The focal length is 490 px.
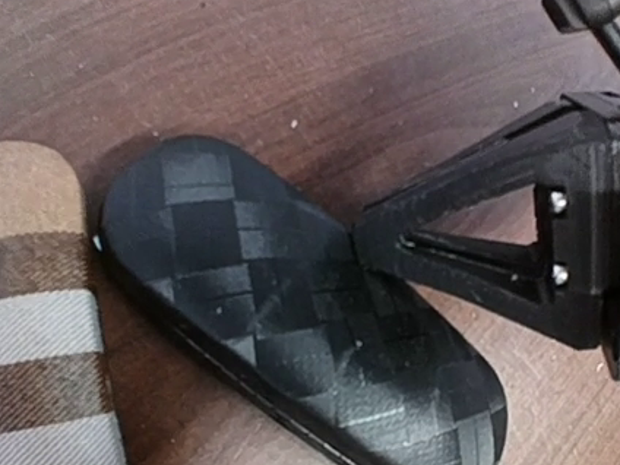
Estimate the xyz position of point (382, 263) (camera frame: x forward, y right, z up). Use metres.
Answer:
(0.156, 0.023, -0.010)

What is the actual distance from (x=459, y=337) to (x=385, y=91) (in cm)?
11.6

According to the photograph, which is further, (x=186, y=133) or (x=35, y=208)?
(x=186, y=133)

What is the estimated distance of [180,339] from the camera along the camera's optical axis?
0.15 meters

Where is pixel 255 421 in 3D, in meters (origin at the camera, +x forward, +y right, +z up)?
(0.159, -0.020, -0.064)

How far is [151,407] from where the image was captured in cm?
15.0

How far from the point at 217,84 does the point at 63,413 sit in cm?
13.5

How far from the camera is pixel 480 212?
0.22 metres

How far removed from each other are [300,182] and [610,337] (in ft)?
0.41

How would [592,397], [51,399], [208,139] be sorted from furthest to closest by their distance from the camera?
[592,397], [208,139], [51,399]

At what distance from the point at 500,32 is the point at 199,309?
0.24 meters

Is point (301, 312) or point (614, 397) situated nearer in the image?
point (301, 312)

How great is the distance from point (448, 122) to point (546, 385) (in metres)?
0.13

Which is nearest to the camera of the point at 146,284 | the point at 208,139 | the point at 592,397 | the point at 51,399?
the point at 51,399

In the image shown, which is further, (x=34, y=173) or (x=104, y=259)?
(x=104, y=259)

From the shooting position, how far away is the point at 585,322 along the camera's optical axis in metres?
0.12

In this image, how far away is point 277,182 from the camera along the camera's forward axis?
0.543 feet

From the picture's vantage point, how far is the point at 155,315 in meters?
0.15

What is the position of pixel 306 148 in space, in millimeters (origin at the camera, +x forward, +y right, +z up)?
(196, -2, 34)

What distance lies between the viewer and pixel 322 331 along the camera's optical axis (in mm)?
147

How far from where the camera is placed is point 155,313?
148 millimetres

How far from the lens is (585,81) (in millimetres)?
282

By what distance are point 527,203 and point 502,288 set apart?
0.11 metres
